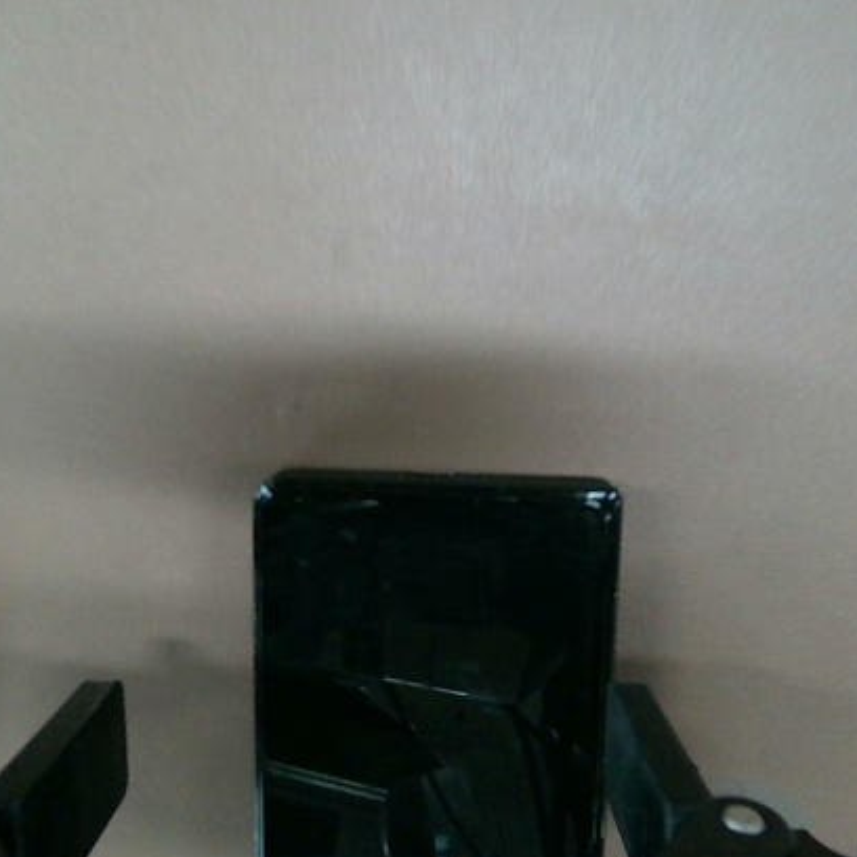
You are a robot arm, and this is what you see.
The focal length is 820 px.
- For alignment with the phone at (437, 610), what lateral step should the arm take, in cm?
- Right 1.4 cm.
